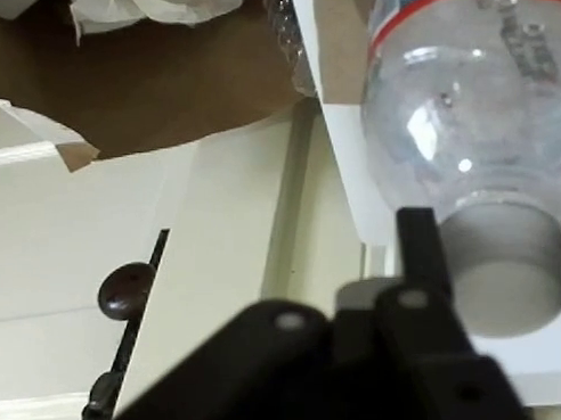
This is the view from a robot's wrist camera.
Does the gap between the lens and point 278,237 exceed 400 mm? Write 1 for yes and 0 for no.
1

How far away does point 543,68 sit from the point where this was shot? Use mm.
168 mm

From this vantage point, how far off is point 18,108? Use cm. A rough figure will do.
53 cm

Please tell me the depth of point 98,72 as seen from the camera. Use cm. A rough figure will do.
65 cm

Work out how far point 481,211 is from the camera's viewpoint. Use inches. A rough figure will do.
6 in

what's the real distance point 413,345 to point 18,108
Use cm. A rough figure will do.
47 cm

